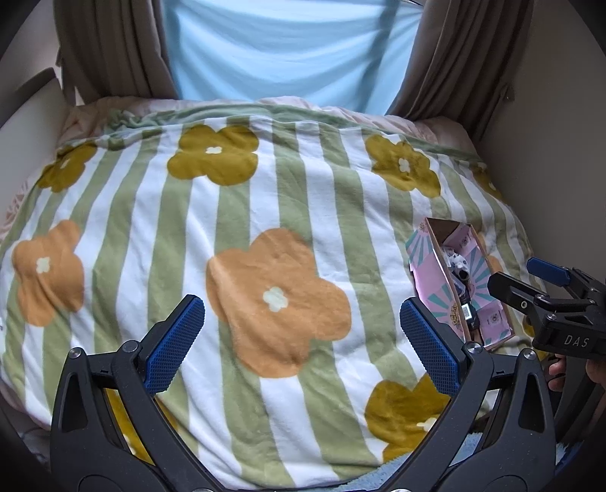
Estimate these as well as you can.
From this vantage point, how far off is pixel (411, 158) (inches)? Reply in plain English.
26.5 in, roughly.
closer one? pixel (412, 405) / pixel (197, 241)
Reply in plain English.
Pixel (412, 405) is in front.
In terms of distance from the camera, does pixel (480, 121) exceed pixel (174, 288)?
Yep
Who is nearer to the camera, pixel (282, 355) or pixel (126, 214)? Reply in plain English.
That's pixel (282, 355).
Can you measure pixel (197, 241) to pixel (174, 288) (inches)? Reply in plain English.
Around 4.2 in.
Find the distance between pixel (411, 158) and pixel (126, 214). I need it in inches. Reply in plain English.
That's roughly 32.2 in.
